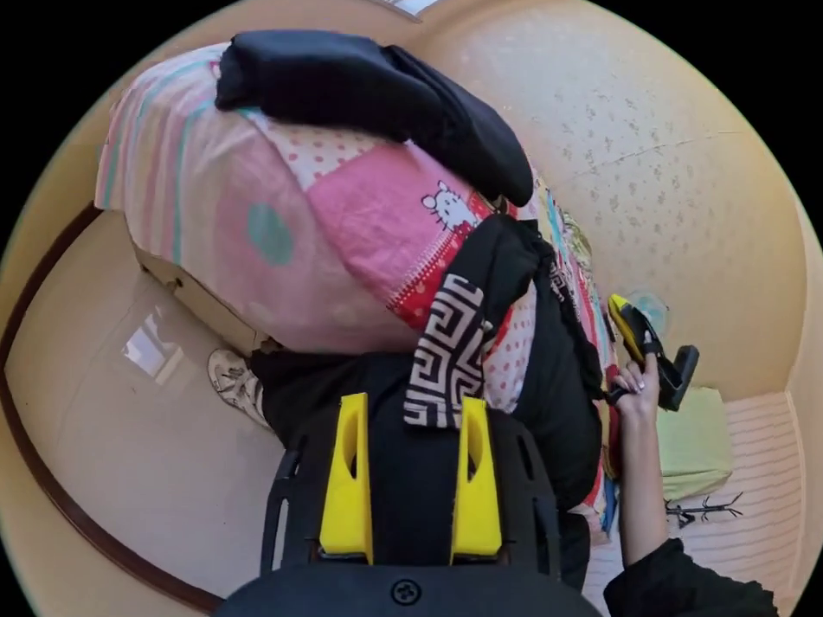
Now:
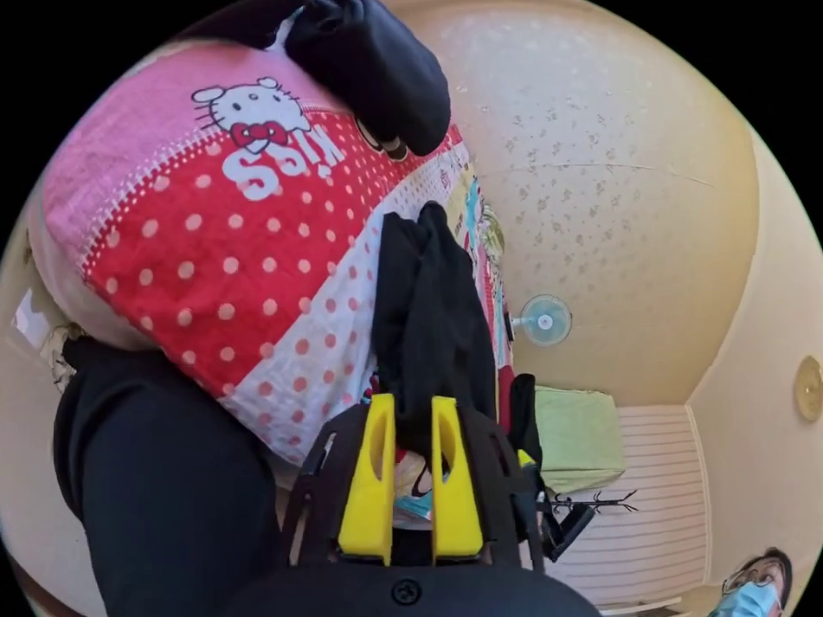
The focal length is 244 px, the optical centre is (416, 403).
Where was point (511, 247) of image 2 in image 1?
[598, 249]
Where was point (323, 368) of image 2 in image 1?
[516, 358]
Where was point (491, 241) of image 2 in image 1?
[578, 248]
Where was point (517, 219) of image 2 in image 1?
[596, 221]
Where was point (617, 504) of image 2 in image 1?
[724, 510]
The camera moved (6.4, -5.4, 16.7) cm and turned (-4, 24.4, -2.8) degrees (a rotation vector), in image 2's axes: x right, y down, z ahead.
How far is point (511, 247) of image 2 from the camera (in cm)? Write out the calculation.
Same point in image 1: (598, 249)
Lens distortion: too large to triangulate
Estimated depth ≈ 160.7 cm
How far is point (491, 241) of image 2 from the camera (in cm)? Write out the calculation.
Same point in image 1: (578, 248)
Lens distortion: too large to triangulate
Estimated depth ≈ 125.3 cm
